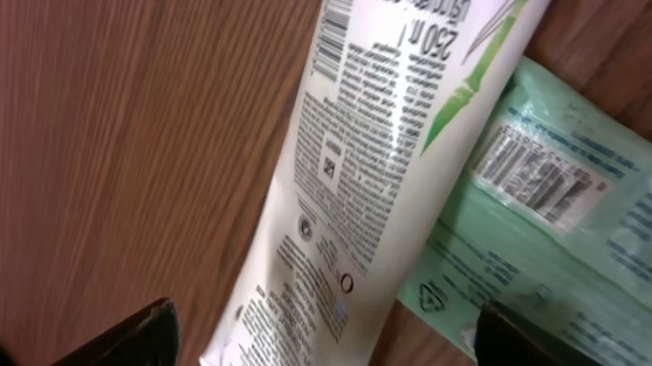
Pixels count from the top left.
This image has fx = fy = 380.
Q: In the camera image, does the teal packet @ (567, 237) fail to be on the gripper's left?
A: Yes.
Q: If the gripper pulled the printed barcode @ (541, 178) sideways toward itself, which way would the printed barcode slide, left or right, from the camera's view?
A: Left.
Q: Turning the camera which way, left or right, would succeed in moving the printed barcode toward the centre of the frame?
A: Right.
